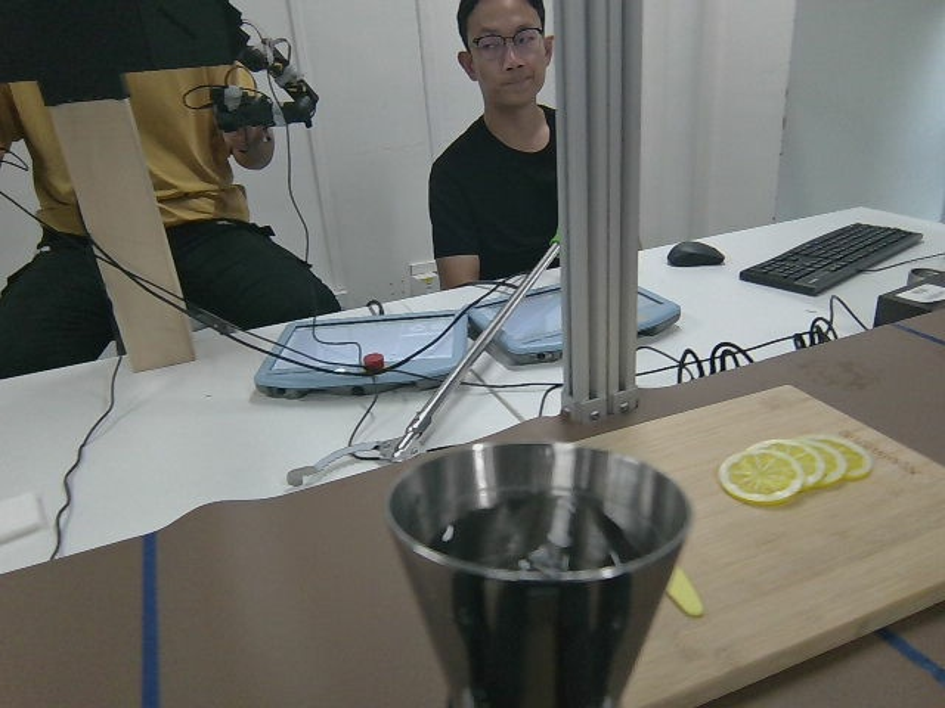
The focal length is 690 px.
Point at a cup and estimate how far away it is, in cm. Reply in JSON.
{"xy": [539, 549], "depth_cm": 13.2}
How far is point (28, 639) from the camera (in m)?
0.437
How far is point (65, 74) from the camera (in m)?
0.895
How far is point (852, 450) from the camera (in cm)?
53.0
